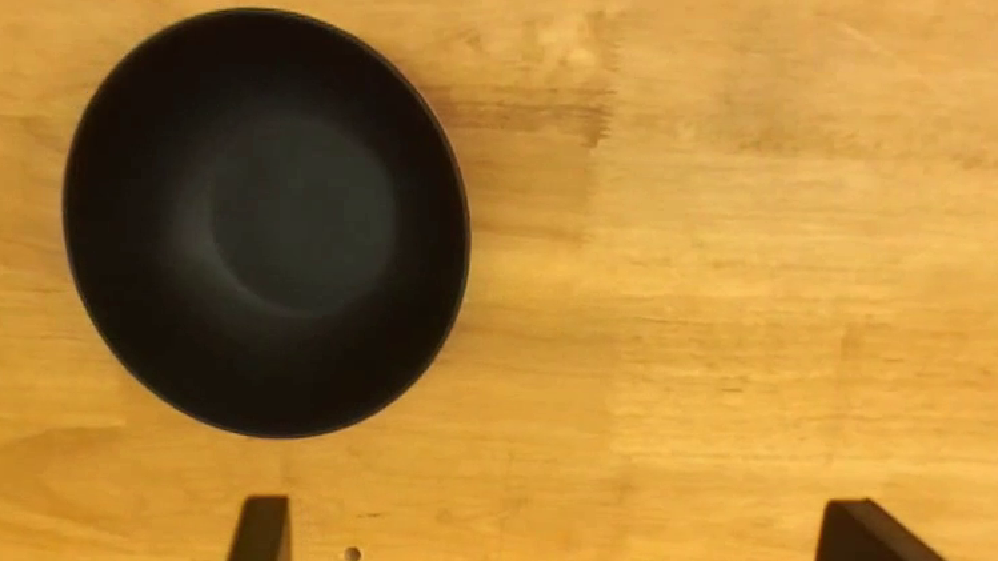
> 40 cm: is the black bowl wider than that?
Nope.
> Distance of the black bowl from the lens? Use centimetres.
About 47.1 cm.
